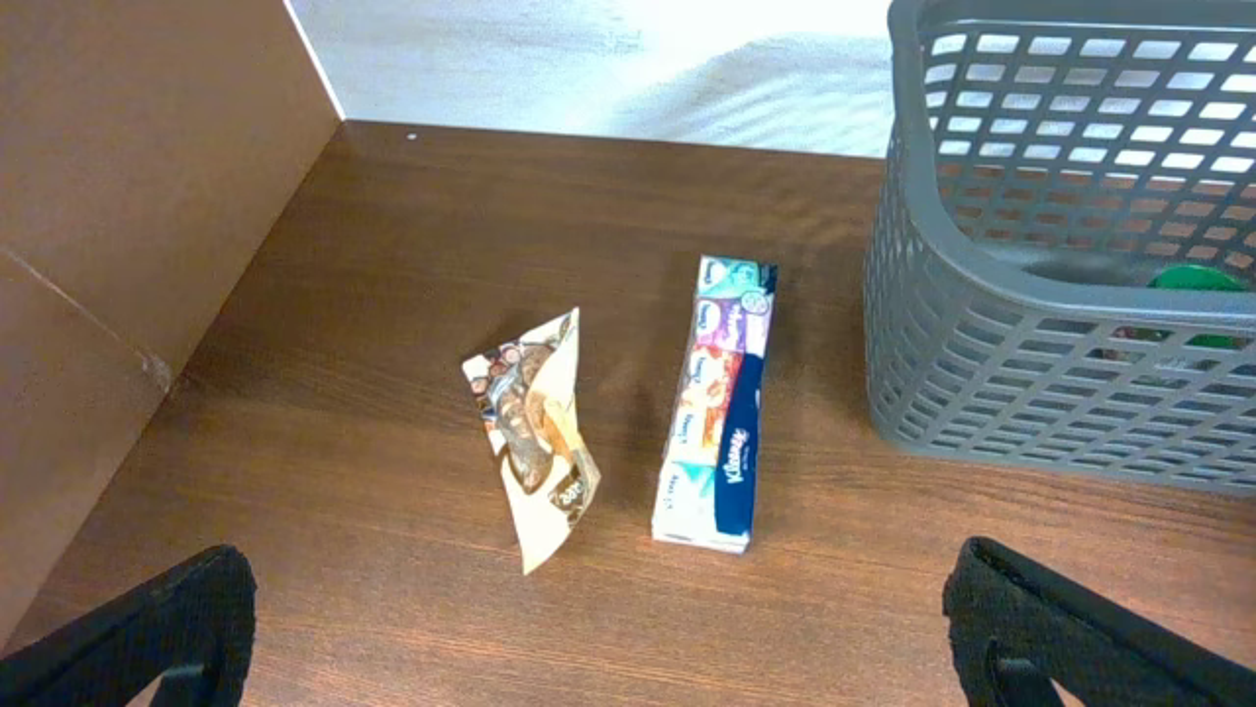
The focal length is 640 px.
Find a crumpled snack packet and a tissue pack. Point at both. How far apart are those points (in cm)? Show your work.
Crumpled snack packet: at (534, 425), depth ≈ 52.5 cm
Tissue pack: at (717, 401), depth ≈ 52.2 cm
Difference in the image plane ≈ 15.1 cm
Depth difference = 52.5 - 52.2 = 0.3 cm
Distance = sqrt(difference in the image plane^2 + depth difference^2) = sqrt(15.1^2 + 0.3^2) = 15.1 cm
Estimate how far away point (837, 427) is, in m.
0.57
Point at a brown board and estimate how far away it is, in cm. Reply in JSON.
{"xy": [136, 234], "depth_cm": 57.1}
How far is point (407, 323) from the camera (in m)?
0.66
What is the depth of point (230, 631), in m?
0.09
